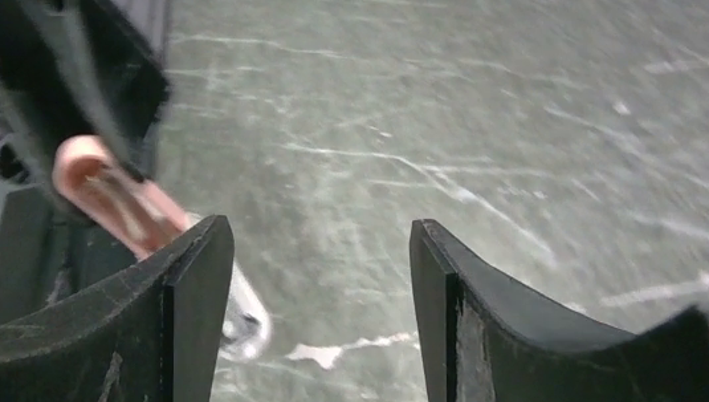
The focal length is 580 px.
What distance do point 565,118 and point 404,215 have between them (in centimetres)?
18.5

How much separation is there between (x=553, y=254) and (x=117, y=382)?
1.359 feet

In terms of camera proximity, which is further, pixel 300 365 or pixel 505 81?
pixel 505 81

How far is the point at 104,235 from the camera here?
0.472 metres

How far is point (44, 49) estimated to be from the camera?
0.814 feet

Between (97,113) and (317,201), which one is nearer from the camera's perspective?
(97,113)

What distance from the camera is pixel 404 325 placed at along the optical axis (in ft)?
1.376

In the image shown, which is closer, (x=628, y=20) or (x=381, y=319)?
(x=381, y=319)

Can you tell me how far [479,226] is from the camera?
466 millimetres

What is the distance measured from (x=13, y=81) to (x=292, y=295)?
254 millimetres

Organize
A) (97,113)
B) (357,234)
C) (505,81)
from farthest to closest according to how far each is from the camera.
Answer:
(505,81) > (357,234) > (97,113)

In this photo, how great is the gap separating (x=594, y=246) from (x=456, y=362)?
39.5cm

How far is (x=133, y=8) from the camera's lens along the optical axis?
66.0 cm

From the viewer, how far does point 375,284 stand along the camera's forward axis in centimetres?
44.0

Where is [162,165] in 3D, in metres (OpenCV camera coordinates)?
(-0.176, -0.033, 0.519)

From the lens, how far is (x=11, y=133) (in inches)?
8.66

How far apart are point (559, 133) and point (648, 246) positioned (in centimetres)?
12.6

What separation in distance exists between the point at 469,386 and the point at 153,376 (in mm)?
48

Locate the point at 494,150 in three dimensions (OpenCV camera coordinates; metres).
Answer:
(0.124, -0.045, 0.512)

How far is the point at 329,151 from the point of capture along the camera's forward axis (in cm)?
51.9

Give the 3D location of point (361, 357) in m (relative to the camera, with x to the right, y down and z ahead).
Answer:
(0.004, 0.107, 0.407)

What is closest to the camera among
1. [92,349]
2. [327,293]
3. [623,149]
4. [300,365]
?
[92,349]

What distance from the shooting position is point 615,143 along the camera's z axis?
20.08 inches
